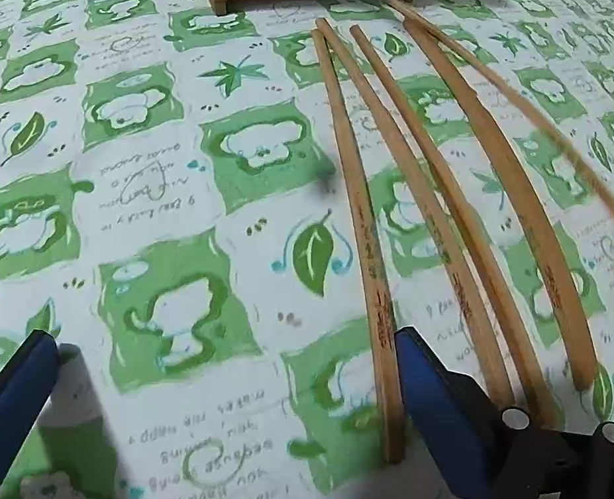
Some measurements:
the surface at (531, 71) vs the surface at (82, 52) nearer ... surface at (82, 52)
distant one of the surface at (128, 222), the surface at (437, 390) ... surface at (128, 222)
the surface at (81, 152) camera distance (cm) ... 14
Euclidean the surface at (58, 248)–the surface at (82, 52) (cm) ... 12
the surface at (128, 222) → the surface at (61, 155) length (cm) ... 5
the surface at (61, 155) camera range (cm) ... 14
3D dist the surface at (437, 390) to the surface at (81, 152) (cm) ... 15
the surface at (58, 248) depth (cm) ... 12
